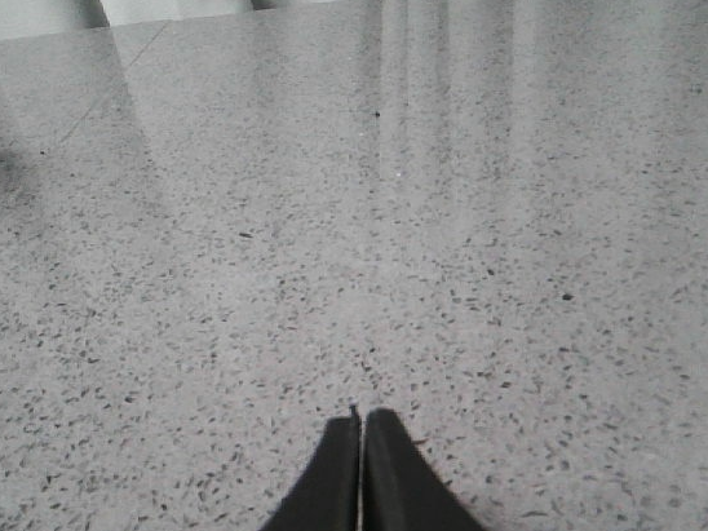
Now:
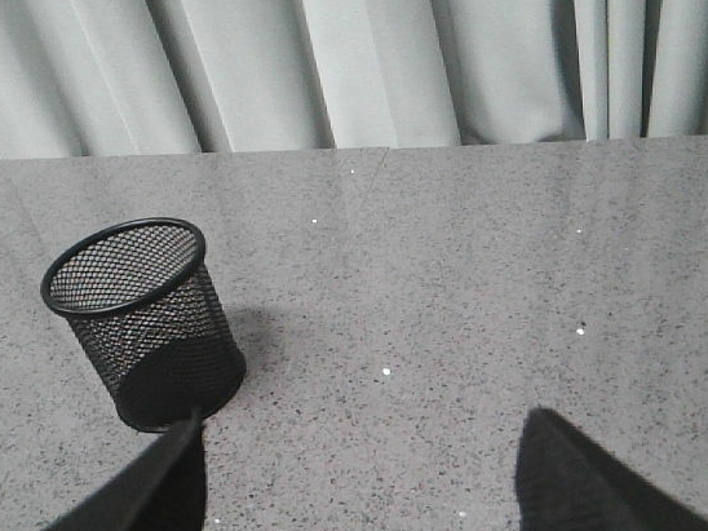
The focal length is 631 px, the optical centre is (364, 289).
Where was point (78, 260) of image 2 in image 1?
out of view
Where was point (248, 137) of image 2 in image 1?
[0, 21]
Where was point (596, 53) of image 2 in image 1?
out of view
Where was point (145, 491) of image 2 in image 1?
on the gripper
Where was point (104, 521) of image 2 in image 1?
on the gripper
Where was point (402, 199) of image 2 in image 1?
[181, 53]
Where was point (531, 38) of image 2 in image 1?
out of view
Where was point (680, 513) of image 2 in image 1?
on the gripper
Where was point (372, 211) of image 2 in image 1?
[145, 65]
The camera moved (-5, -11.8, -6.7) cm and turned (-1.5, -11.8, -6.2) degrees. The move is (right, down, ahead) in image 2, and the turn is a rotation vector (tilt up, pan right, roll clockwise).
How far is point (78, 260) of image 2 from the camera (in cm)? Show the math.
In image 1: out of view, so can't triangulate
Depth by eye ≈ 37.0 cm
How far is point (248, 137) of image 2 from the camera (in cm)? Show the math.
In image 1: (0, 21)
Lens distortion: small
Without the rotation = (0, 21) rotated by (1.5, 11.8, 6.2) degrees = (182, -3)
Shift in y = -3 - 137 = -140 px
Pixels from centre = -3 - 289 = -292 px
Depth = (focal length * move down - pixels from centre * move ahead) / shift = (631 * (-11.8) - (-292) * (-6.7)) / (-140) = (-7445.8 - 1956.4) / (-140) = -9402.2 / (-140) = 67.2 cm
